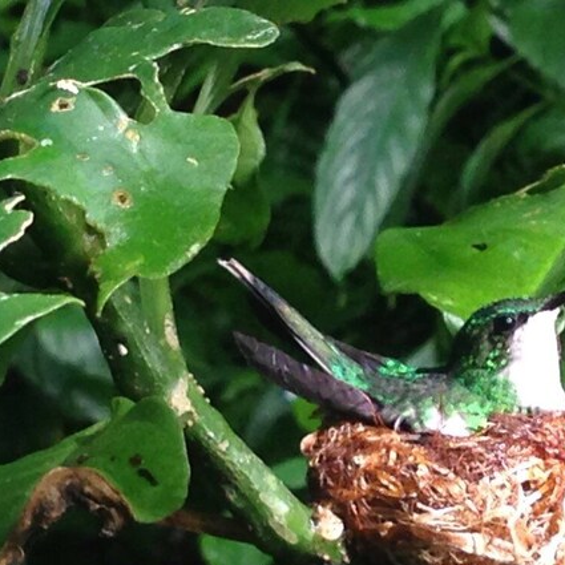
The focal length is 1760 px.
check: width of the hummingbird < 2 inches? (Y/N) Y
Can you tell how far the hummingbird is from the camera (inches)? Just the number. 12.7
